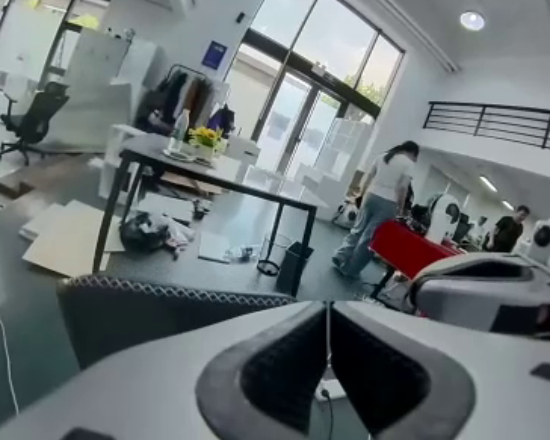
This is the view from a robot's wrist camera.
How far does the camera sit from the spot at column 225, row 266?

About 1.79 meters.

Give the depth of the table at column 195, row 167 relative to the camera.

About 1.11 meters.

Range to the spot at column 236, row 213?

About 2.83 meters.

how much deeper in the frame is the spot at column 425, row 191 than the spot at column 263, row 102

About 1.62 meters.

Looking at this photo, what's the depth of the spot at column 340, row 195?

About 4.06 meters.

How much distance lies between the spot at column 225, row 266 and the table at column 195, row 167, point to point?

About 0.91 meters.

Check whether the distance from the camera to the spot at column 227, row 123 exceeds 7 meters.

No.

